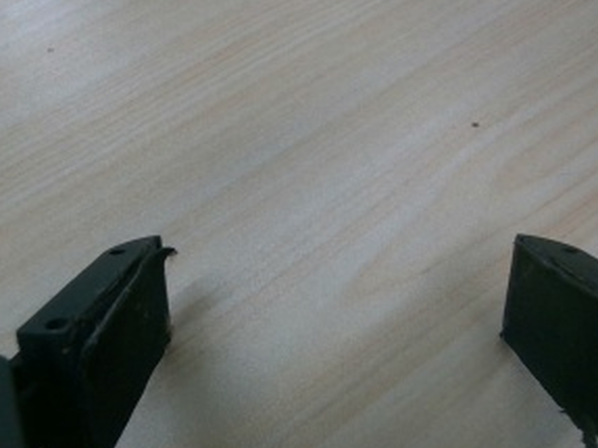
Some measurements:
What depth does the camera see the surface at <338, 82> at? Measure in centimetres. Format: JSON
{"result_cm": 13.7}
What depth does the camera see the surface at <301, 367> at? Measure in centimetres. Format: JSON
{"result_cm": 10.5}
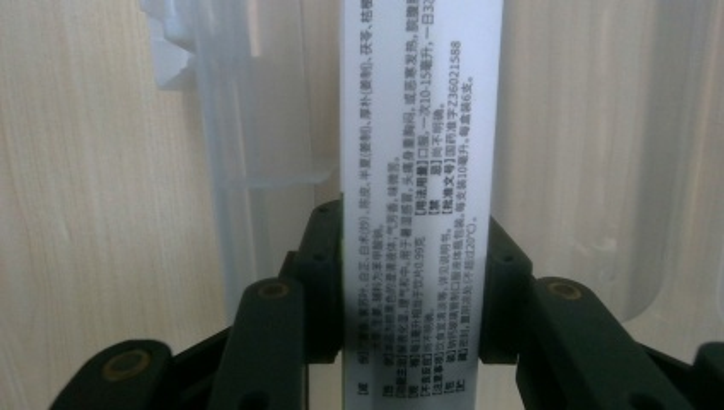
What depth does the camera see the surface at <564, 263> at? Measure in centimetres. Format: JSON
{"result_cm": 19.2}
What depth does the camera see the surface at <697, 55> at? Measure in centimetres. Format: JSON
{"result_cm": 17.1}
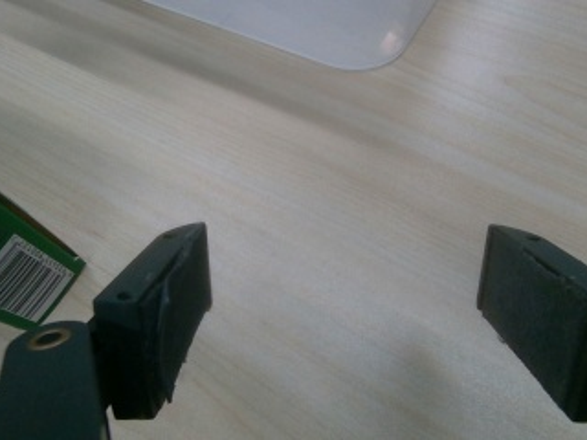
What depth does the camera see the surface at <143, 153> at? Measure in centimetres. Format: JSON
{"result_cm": 16.9}
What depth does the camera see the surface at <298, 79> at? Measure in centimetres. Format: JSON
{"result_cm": 19.0}
